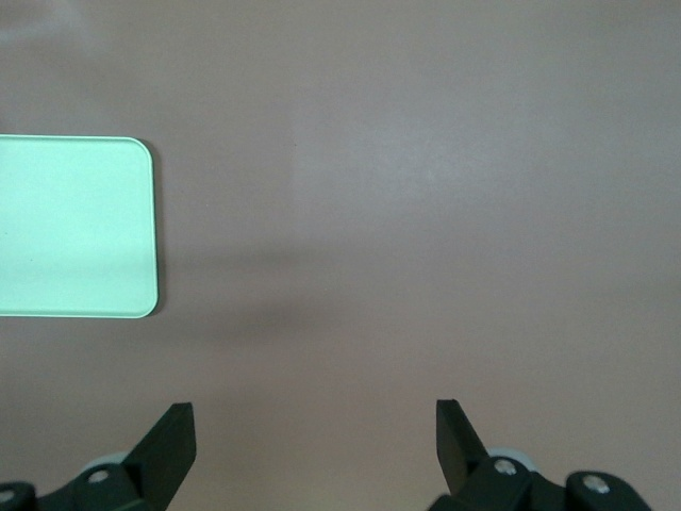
- Q: distance between point (x=374, y=20) and point (x=400, y=290) in cm?
- 38.4 centimetres
- Quick one: depth of point (x=374, y=20) in cm?
- 56.7 centimetres
- How much distance lies between point (x=479, y=171) and point (x=526, y=179), point to point in cm?
- 7.0 centimetres
- Report the depth value at point (x=604, y=344). (Unit: cm)
- 63.1 centimetres
- Taking 100 centimetres as the threshold, is point (x=479, y=171) beyond it from the camera? Reply YES or NO.
- NO
